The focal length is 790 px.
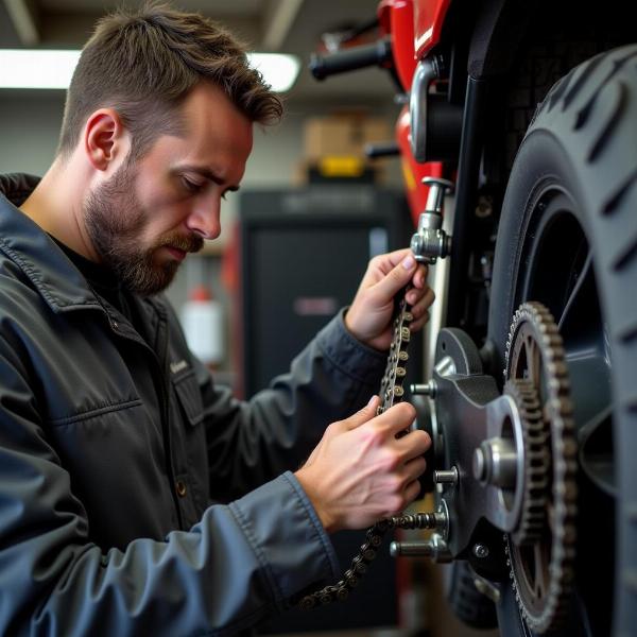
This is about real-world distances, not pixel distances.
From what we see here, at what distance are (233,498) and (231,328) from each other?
3163mm

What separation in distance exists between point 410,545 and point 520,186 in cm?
38

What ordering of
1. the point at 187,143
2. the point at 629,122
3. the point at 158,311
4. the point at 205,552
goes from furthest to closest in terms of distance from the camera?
the point at 158,311
the point at 187,143
the point at 205,552
the point at 629,122

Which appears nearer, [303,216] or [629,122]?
[629,122]

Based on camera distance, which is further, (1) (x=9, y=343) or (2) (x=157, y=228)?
(2) (x=157, y=228)

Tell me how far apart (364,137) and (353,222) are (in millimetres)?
834

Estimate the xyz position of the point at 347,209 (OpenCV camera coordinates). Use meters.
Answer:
(0.11, -0.40, 2.91)

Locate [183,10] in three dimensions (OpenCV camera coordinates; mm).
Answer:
(-206, -469, 1203)

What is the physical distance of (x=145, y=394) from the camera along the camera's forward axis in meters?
1.01

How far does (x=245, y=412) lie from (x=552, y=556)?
2.70 ft

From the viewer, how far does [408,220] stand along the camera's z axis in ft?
9.66

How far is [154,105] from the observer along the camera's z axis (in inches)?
40.0

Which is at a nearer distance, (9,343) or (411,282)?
(9,343)

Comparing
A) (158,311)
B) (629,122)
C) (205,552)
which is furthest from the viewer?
(158,311)

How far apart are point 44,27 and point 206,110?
111 inches

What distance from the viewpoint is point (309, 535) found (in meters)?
0.73

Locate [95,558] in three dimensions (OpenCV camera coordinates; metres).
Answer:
(-0.21, 0.22, 0.74)

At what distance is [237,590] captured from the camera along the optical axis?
0.71 meters

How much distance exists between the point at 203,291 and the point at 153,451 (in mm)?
3280

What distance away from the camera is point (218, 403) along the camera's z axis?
4.33ft

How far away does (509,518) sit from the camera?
1.89ft

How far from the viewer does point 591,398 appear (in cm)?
65

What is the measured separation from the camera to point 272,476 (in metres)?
1.31
